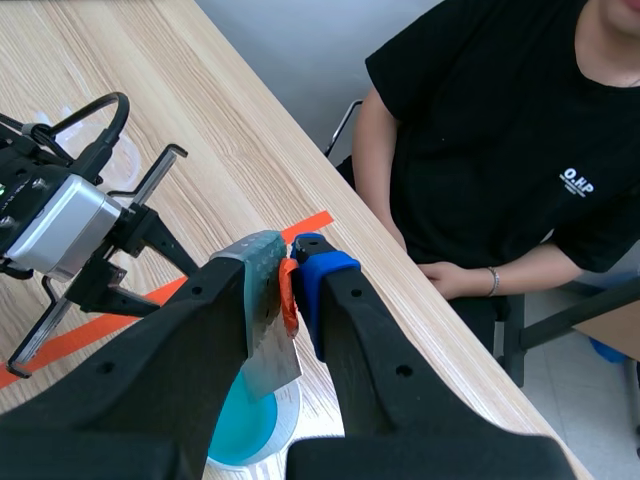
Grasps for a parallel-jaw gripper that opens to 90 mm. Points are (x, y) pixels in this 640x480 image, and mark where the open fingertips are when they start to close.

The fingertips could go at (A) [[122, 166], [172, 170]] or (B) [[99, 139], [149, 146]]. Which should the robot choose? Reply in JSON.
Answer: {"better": "B", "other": "finger_hits_object"}

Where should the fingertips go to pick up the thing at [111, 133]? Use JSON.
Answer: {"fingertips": [[100, 138], [149, 144]]}

